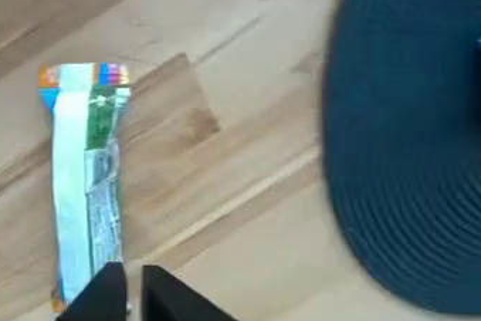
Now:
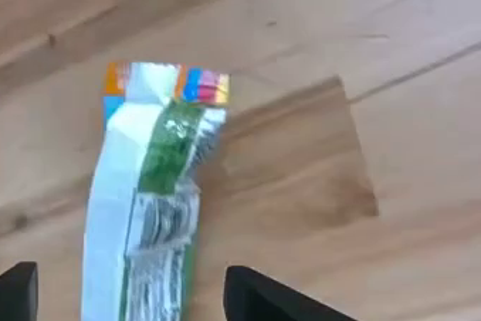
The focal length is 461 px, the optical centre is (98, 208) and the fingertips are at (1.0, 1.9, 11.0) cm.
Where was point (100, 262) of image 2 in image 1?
[68, 202]
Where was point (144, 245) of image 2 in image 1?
[95, 183]
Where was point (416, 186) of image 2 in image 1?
[236, 109]
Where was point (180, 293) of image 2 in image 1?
[117, 210]
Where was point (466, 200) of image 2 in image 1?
[262, 111]
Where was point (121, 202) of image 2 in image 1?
[76, 159]
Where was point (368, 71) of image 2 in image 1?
[198, 46]
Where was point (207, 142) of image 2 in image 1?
[123, 110]
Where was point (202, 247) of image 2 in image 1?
[122, 175]
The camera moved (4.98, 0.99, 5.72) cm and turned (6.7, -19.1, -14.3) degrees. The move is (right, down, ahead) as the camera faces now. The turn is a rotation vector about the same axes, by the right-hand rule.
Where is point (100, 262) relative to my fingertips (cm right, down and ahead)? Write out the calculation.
Same point in image 1: (68, 202)
Lens distortion: small
Without the rotation = (68, 202) rotated by (-6.7, 19.1, 14.3) degrees = (219, 269)
Parallax in x = 219 - 100 = 119 px
Pixels from centre = 219 - 98 = 121 px
Depth = (focal length · move right - pixels from centre · move ahead) / parallax = (461 · 4.98 - 121 · 5.72) / 119 = (2295.78 - 692.12) / 119 = 1603.66 / 119 = 13.5 cm
Right of the camera = (x - centre x) · depth / focal length = (100 - 98) · 13.5 / 461 = 0.1 cm
Down from the camera = (y - centre y) · depth / focal length = (262 - 208) · 13.5 / 461 = 1.6 cm
From the fingertips = (right, down, depth) - fingertips = (0.1, 1.6, 13.5) - (1.0, 1.9, 11.0) = (-0.9, -0.3, 2.5) cm
Between the fingers? no
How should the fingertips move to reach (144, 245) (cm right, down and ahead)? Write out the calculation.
Same point in image 1: (95, 183)
Lens distortion: small
Without the rotation = (95, 183) rotated by (-6.7, 19.1, 14.3) degrees = (253, 257)
Parallax in x = 253 - 144 = 109 px
Pixels from centre = 253 - 98 = 155 px
Depth = (focal length · move right - pixels from centre · move ahead) / parallax = (461 · 4.98 - 155 · 5.72) / 109 = (2295.78 - 886.6) / 109 = 1409.18 / 109 = 12.9 cm
Right of the camera = (x - centre x) · depth / focal length = (144 - 98) · 12.9 / 461 = 1.3 cm
Down from the camera = (y - centre y) · depth / focal length = (245 - 208) · 12.9 / 461 = 1.0 cm
From the fingertips = (right, down, depth) - fingertips = (1.3, 1.0, 12.9) - (1.0, 1.9, 11.0) = (0.3, -0.9, 1.9) cm
Between the fingers? no
